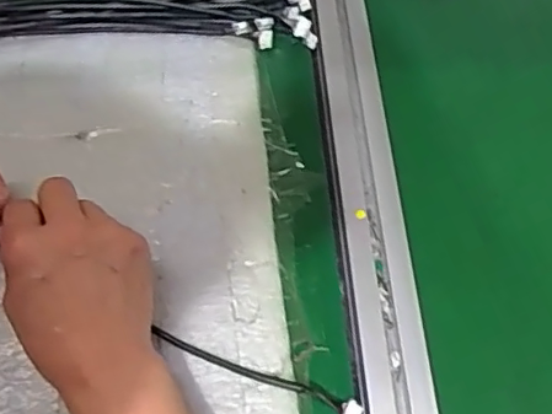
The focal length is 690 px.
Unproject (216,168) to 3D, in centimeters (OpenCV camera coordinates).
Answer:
(-4.0, -2.6, 46.5)

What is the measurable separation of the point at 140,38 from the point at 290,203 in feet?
0.581

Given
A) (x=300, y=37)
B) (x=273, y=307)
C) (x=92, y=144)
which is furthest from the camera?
(x=300, y=37)

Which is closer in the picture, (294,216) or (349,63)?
(294,216)

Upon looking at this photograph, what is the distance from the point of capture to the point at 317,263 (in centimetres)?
44.4

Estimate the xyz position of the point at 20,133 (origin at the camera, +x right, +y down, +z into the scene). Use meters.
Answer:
(-0.174, -0.051, 0.474)

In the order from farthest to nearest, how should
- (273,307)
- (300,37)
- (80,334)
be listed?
(300,37), (273,307), (80,334)

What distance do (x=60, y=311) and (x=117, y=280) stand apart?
0.032m

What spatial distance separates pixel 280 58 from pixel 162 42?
0.090 m

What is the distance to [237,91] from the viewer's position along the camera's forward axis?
497 millimetres

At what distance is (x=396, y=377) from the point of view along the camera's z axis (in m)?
0.423

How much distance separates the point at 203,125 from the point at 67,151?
94mm

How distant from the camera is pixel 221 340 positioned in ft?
1.348

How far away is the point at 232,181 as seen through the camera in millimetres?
461

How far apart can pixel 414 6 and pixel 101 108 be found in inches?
10.16

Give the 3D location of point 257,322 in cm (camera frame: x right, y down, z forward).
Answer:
(-1.1, 6.9, 41.6)

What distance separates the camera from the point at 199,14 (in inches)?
20.59

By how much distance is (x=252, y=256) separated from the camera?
1.431 feet

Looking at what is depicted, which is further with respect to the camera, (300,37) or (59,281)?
(300,37)

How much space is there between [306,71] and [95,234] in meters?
0.231

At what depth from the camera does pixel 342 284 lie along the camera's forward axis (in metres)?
0.440

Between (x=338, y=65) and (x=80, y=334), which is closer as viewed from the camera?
(x=80, y=334)

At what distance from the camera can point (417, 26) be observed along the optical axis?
0.537 meters
